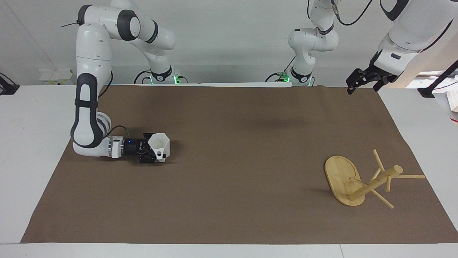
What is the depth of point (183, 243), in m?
0.779
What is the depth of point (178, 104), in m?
1.165
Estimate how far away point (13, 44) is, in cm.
167.8
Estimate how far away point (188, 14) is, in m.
1.522
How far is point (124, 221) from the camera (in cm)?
82.0
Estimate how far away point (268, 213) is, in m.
0.846
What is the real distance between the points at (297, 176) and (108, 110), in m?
0.977
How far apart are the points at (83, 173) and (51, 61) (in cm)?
138.2
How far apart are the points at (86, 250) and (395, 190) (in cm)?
120.4
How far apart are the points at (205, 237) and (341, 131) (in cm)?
78.9
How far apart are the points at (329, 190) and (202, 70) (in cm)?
143.8
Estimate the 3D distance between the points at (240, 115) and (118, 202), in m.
0.662
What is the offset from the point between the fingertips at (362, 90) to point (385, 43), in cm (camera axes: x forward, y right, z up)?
-18.0, -5.2, 8.5
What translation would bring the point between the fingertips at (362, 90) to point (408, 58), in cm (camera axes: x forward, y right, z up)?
-20.4, -1.5, 4.0
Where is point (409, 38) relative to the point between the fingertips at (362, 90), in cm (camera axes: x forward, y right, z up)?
-22.5, -2.9, 7.8
